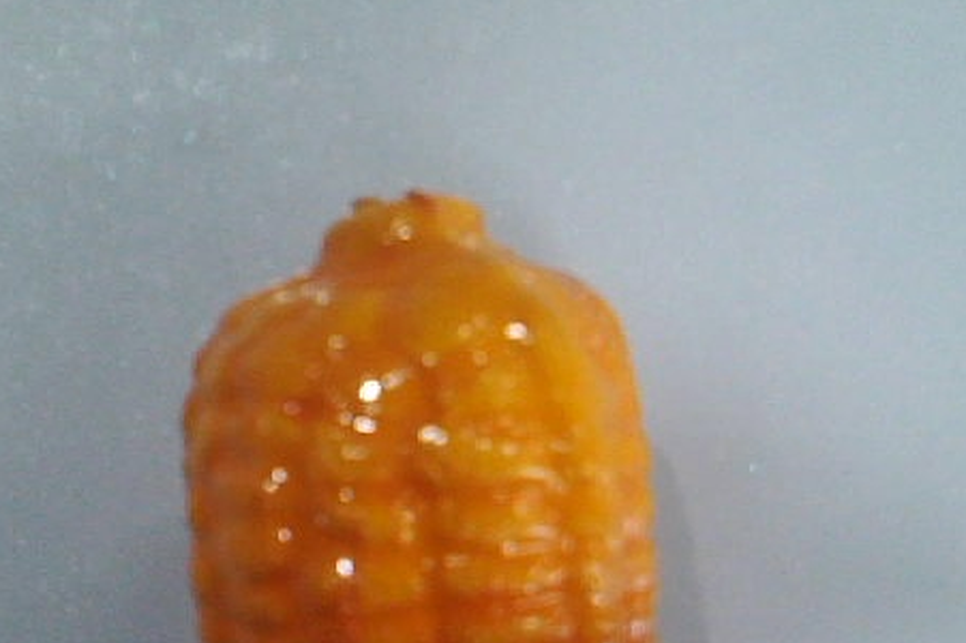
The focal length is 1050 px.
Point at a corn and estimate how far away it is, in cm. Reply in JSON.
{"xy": [423, 504], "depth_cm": 8.1}
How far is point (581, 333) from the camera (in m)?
0.088
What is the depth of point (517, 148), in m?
0.126
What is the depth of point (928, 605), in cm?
13.3
